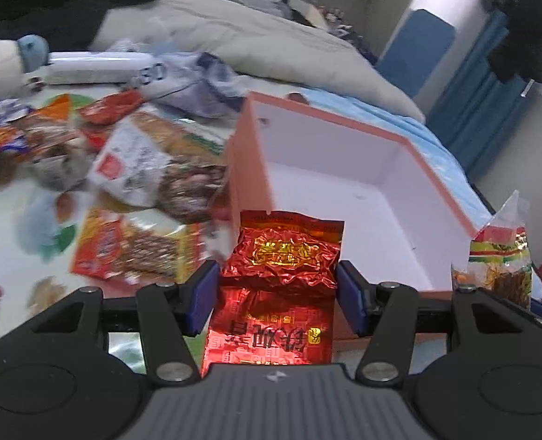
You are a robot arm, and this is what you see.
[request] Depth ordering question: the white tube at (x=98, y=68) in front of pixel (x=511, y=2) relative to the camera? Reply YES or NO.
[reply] YES.
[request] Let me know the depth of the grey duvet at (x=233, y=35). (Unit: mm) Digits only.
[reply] 801
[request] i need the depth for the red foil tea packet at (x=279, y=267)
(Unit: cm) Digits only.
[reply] 14.7
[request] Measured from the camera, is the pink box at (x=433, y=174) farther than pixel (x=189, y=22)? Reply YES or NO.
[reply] NO.
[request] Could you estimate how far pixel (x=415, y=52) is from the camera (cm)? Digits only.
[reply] 166.5
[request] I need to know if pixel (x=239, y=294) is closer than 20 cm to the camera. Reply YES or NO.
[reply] YES.
